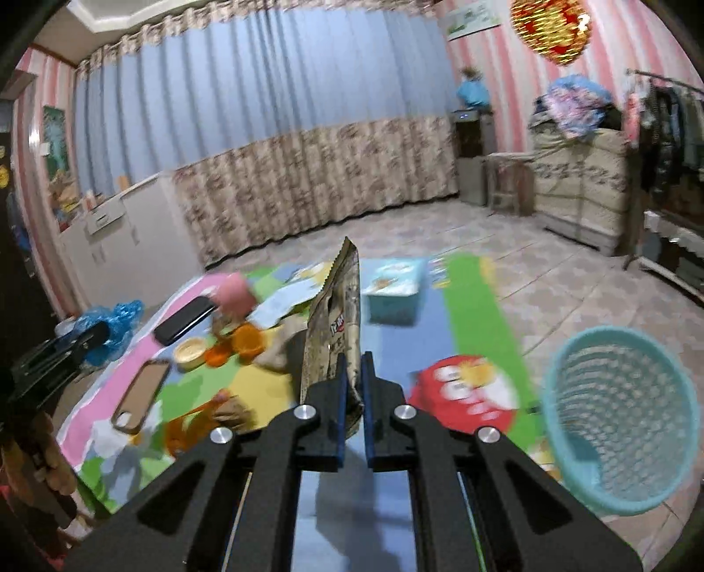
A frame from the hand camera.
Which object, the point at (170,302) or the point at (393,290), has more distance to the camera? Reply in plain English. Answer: That would be the point at (170,302).
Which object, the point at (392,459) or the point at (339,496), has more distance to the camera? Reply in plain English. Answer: That would be the point at (339,496).
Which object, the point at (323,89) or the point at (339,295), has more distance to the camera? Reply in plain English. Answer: That would be the point at (323,89).
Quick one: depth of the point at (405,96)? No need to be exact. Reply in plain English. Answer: The point at (405,96) sits about 221 cm away.
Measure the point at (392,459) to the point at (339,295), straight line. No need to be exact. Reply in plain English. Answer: Around 12 cm.
